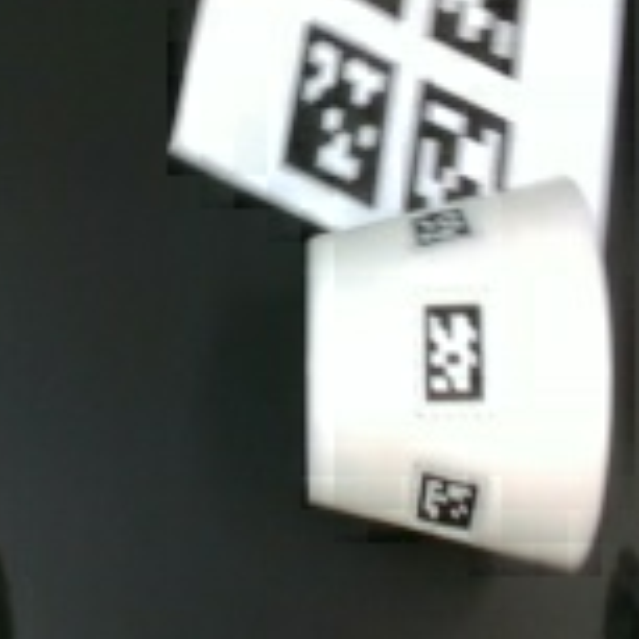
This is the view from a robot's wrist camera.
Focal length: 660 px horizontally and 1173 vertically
viewer distance to the spot at column 52, row 265: 12 inches
the spot at column 206, row 235–the spot at column 620, row 436 distance: 8 inches
the spot at column 273, row 578 distance to camera: 11 inches
point-to-point distance the spot at column 273, row 578–the spot at column 64, row 294: 5 inches
depth of the spot at column 620, row 436: 13 inches
depth to the spot at column 64, row 294: 12 inches
the spot at column 35, row 219 depth estimate: 12 inches
